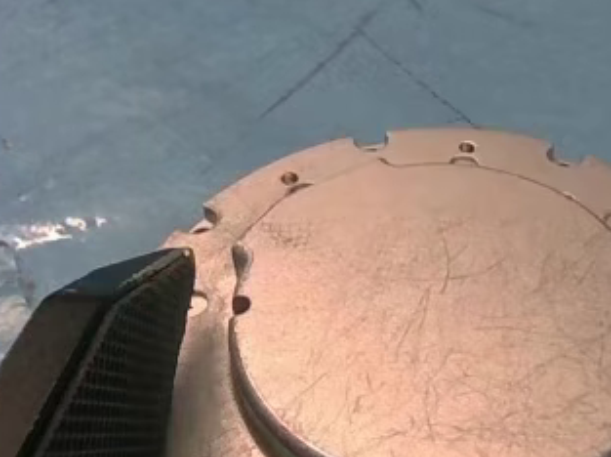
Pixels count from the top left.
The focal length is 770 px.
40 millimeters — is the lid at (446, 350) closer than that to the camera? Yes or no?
No
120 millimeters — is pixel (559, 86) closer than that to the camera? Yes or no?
No
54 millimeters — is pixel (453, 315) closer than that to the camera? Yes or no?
No
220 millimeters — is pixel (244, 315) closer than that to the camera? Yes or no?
Yes
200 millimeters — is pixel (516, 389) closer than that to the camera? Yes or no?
Yes
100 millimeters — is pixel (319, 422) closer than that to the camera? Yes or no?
Yes
